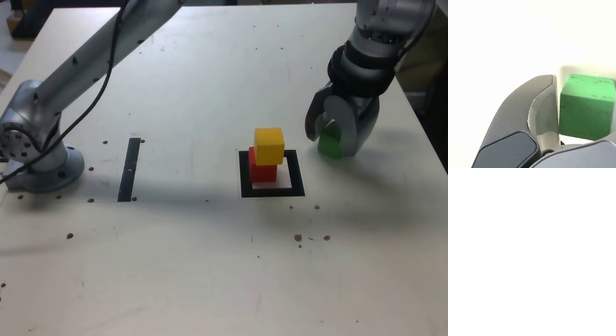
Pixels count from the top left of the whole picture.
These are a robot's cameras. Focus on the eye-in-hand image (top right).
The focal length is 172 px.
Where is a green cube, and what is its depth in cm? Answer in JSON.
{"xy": [587, 106], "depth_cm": 12.0}
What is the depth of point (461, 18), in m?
0.16
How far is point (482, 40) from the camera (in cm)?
16.3
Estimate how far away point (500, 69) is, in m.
0.17
